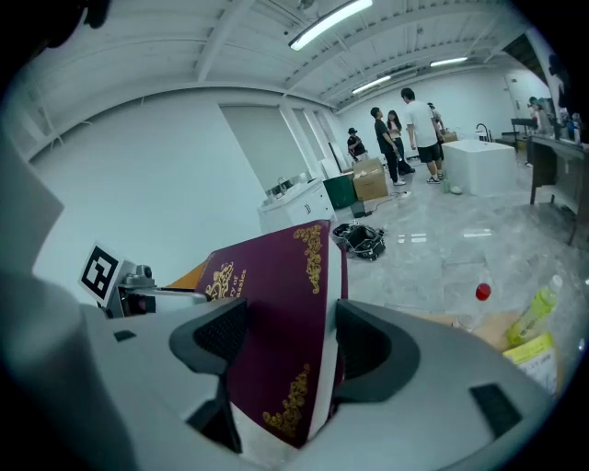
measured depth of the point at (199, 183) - 1.30m.
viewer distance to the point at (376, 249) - 1.19m.
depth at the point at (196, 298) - 0.13m.
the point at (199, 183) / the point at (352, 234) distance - 1.78m.
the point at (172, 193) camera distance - 1.11m.
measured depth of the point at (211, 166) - 1.39m.
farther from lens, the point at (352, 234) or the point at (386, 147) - The point at (386, 147).
